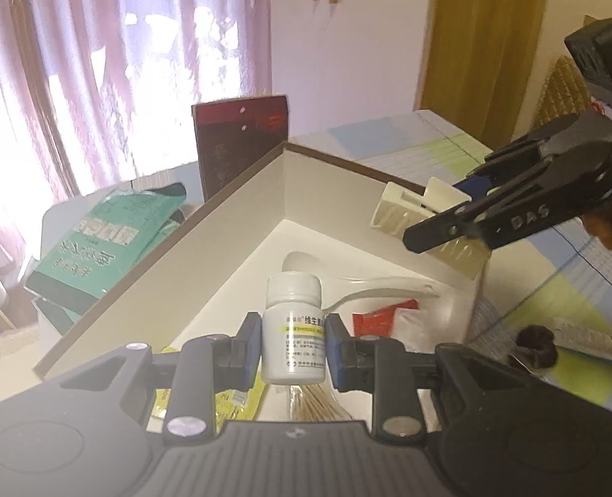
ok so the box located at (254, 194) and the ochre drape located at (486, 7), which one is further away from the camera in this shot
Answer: ochre drape
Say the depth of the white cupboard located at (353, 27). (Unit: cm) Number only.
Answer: 83.7
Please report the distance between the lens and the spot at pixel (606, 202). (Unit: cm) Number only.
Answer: 13.5
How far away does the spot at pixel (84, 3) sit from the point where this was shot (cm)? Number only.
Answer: 83.6
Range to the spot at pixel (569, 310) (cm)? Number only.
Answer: 38.7
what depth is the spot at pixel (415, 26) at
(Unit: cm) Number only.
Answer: 65.8
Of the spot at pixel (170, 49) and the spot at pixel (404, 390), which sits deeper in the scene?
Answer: spot at pixel (170, 49)
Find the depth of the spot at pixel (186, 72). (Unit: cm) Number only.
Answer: 123.3
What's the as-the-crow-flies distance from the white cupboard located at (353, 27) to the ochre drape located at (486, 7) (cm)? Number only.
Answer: 35.8
